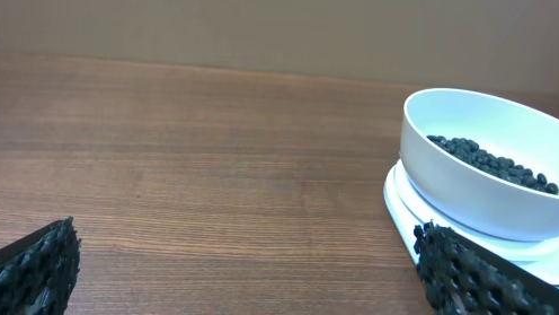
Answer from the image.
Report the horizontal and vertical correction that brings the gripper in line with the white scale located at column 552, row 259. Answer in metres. right by 0.241 m / down by 0.164 m
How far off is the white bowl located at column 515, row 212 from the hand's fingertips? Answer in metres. 0.243 m
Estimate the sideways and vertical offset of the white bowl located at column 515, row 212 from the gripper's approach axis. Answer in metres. right by 0.181 m / down by 0.102 m
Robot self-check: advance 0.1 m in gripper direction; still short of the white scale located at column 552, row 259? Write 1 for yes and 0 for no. 1
